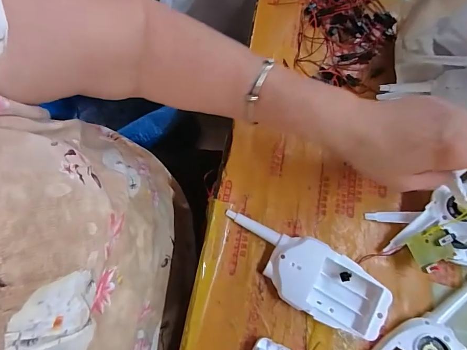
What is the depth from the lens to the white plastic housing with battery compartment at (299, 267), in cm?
31.4
